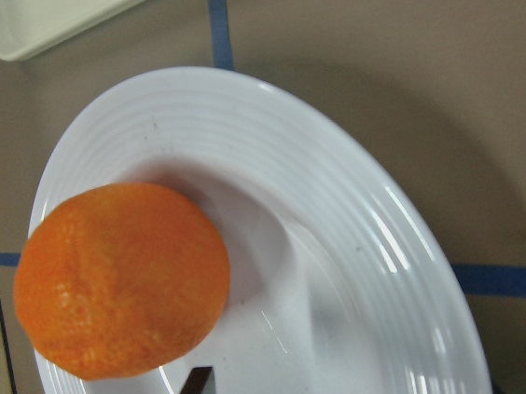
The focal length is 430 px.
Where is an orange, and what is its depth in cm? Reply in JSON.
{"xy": [123, 277], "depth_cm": 13.1}
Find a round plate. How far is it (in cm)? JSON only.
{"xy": [345, 343], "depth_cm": 15.2}
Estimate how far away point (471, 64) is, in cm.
12.7
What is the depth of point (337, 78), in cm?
15.0
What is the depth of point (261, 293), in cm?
17.4
